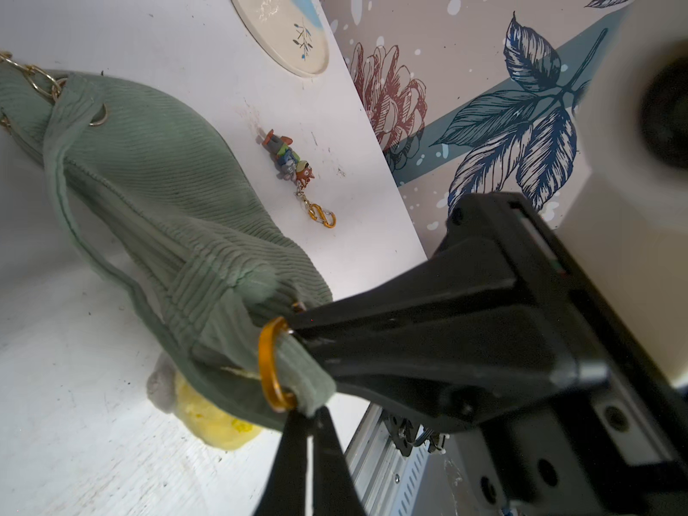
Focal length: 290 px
If the two objects were slid sideways until they lined up along the camera's line of sight, which would block the other from view, the small figurine keychain near <290, 161> or the orange carabiner near <271, 364>? The orange carabiner
Assuming the orange carabiner near <271, 364> and the small figurine keychain near <290, 161> were identical in real size, which would cover more pixels, the small figurine keychain near <290, 161> or the orange carabiner near <271, 364>? The orange carabiner
